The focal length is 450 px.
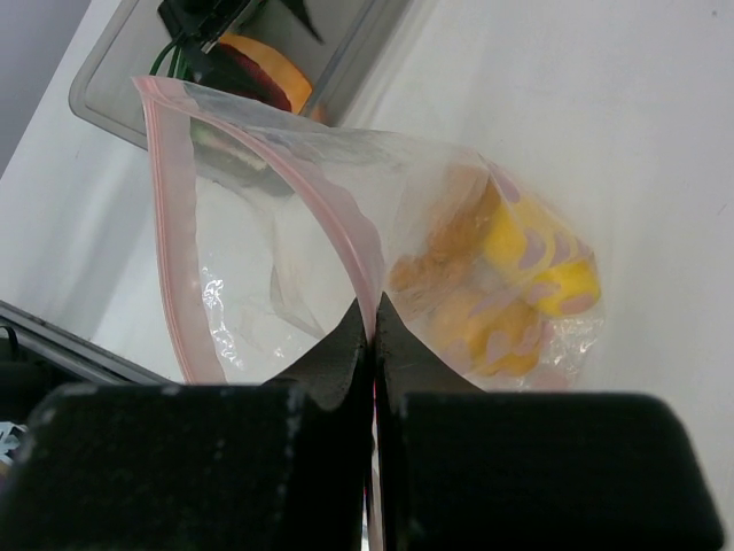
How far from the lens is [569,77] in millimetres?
416

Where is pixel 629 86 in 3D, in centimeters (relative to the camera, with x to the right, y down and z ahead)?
(23.0, -17.2, 39.7)

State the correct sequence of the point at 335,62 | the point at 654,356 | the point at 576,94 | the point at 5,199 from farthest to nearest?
the point at 5,199
the point at 335,62
the point at 576,94
the point at 654,356

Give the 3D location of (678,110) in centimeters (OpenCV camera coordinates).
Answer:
(26.2, -14.3, 37.9)

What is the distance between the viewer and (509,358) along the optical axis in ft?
1.200

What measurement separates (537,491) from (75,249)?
647mm

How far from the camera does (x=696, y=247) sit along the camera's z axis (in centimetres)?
34.7

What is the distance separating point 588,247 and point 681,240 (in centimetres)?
6.8

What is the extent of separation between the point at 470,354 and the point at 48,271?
20.67 inches

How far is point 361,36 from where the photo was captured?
19.67 inches

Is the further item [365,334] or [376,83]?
[376,83]

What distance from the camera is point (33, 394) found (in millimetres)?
472

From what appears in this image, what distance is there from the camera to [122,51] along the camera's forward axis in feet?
2.045

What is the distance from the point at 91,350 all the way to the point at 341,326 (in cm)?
49.0

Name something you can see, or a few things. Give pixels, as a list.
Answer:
- thin pink-red zipper strip [166, 230]

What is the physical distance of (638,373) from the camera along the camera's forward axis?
337mm

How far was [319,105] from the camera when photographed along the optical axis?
1.612ft

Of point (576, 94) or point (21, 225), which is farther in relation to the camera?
point (21, 225)
